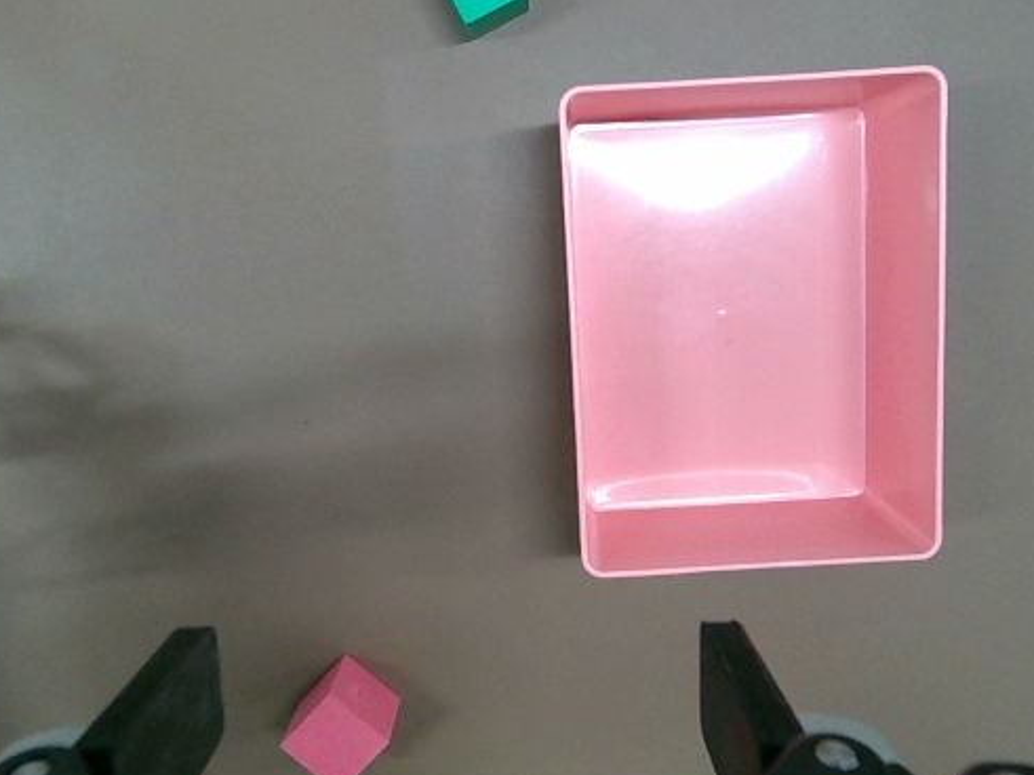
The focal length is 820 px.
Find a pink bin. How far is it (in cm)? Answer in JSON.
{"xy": [757, 83], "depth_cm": 50.8}
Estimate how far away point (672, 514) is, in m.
0.630
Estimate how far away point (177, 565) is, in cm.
66.1
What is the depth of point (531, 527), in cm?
65.1
